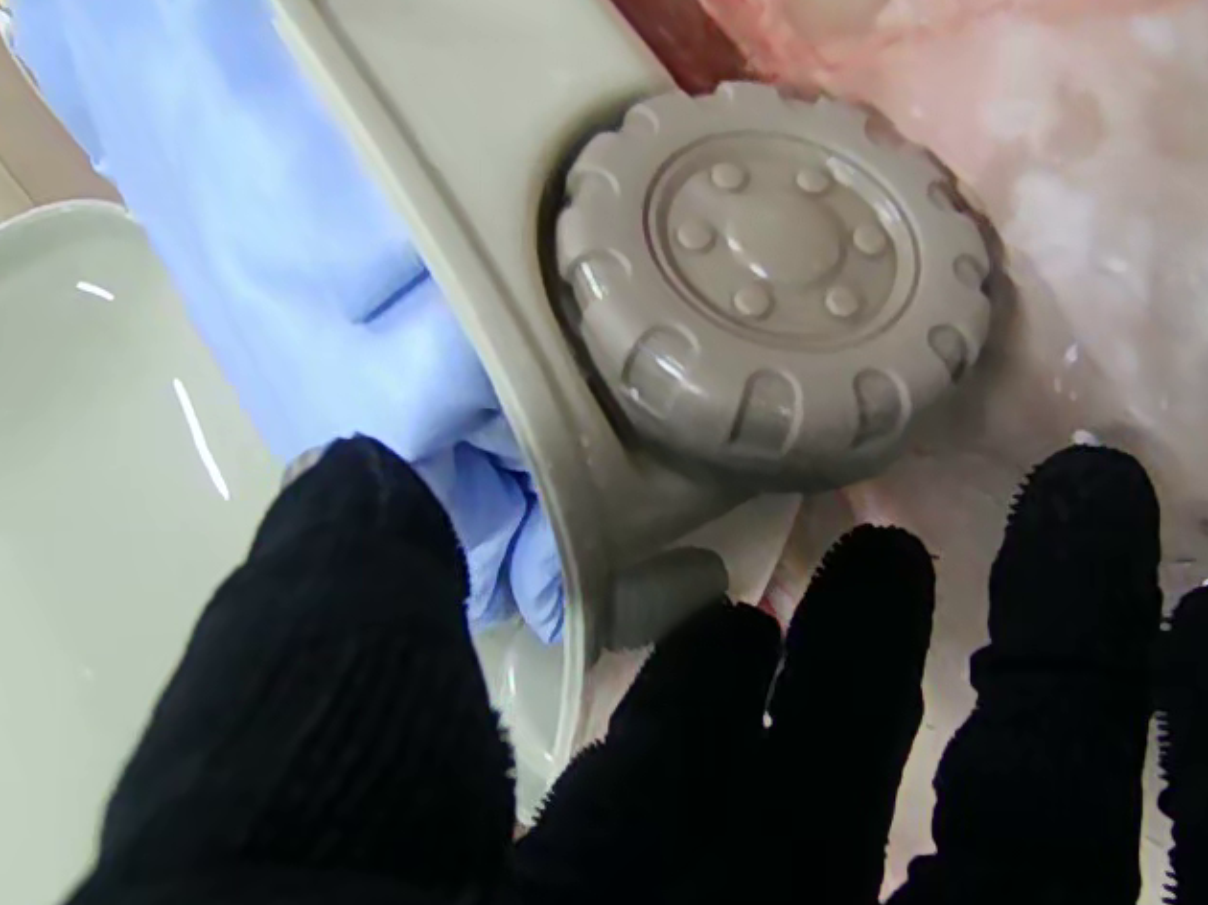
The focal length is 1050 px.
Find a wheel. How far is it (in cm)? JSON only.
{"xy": [773, 280], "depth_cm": 12.7}
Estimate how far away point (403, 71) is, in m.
0.135
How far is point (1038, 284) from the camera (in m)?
0.142
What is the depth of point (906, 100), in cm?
14.7
